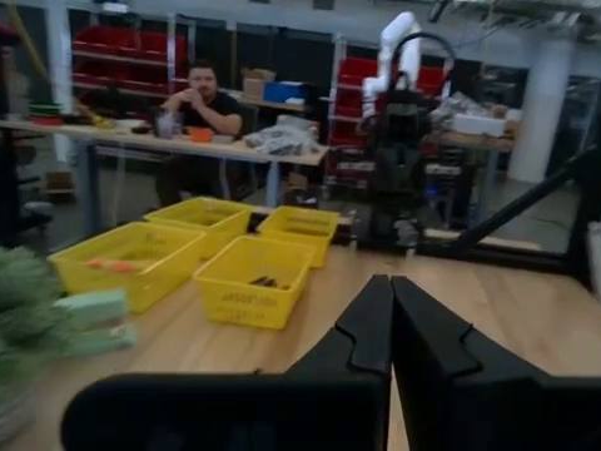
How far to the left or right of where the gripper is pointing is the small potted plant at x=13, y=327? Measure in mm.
It comes to 230 mm left.
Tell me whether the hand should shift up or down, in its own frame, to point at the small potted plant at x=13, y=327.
It's down.
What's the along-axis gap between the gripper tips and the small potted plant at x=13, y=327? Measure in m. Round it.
The small potted plant at x=13, y=327 is 0.12 m ahead.
